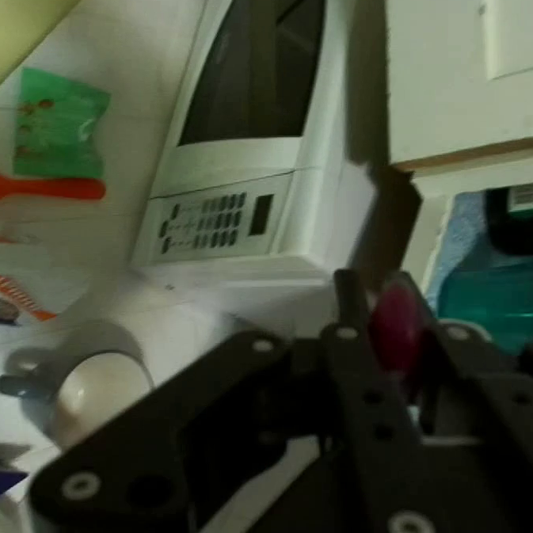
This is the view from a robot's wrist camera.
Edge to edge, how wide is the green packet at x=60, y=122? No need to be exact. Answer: About 7 cm
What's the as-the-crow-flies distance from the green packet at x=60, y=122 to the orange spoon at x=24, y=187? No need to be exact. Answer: About 7 cm
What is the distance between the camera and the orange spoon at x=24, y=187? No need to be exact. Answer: About 55 cm
